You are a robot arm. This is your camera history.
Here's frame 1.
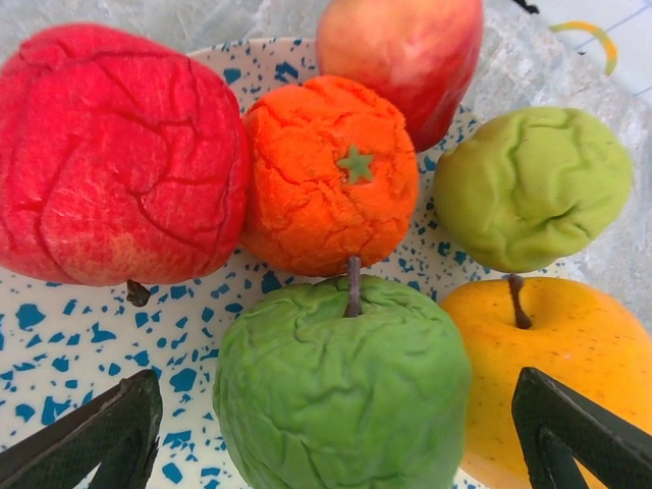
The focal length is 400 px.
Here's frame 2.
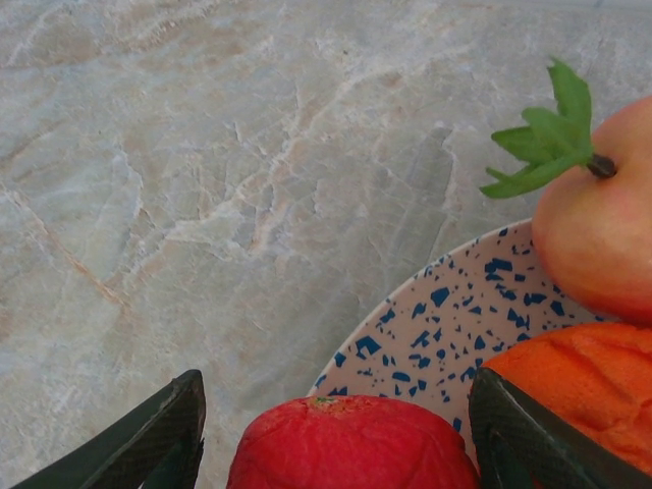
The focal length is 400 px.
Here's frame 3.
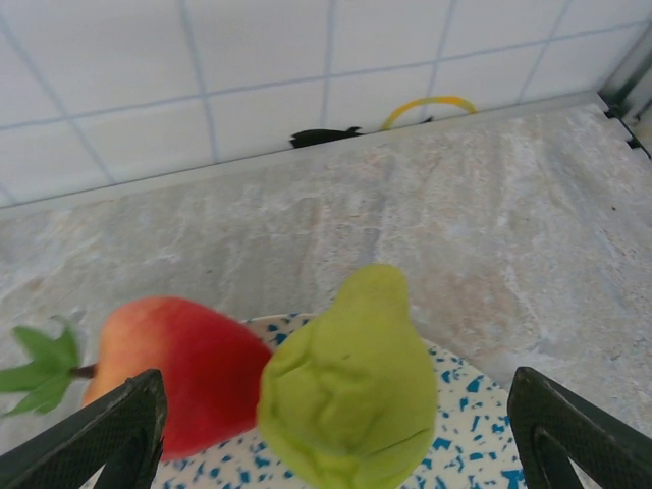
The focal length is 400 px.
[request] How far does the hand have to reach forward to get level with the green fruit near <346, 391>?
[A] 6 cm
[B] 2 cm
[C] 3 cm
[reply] B
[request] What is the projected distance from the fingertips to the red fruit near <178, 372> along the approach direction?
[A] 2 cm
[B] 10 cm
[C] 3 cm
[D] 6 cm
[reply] C
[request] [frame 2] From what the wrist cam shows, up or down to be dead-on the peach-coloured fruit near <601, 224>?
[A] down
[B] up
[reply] B
